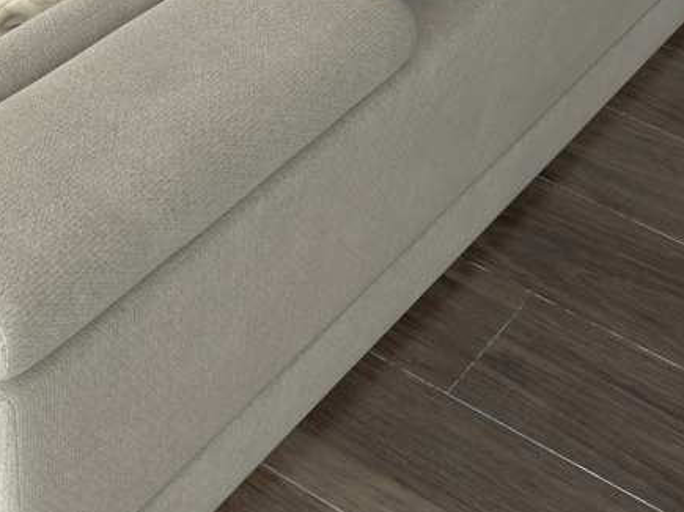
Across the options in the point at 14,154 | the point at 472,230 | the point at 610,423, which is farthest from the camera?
the point at 472,230

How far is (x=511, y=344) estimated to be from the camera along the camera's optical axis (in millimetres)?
2299

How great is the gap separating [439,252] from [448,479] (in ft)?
1.24

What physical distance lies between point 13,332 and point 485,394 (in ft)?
3.58

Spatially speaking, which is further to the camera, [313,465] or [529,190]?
[529,190]

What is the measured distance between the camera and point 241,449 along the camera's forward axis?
6.14 ft

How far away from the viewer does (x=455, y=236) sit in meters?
2.28

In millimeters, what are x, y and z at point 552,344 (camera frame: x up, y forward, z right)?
(-145, 2312, 343)

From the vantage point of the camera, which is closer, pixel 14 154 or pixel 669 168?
pixel 14 154

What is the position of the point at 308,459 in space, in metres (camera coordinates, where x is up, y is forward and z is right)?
(-0.30, 2.06, -0.05)

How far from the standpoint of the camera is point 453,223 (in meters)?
2.24

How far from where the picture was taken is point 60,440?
4.62ft

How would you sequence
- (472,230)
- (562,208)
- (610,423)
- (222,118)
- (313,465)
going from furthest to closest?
(562,208) → (472,230) → (610,423) → (313,465) → (222,118)

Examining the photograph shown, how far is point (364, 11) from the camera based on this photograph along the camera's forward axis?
1696mm

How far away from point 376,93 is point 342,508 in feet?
2.02

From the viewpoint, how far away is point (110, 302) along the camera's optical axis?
137 centimetres

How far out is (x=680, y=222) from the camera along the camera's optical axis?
260cm

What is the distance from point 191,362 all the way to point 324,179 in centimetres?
28

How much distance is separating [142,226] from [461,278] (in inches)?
43.5

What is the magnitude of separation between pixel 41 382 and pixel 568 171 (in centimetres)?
154

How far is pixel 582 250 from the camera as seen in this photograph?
2.50 m

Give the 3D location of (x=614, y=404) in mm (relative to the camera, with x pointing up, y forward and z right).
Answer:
(-234, 2227, 426)
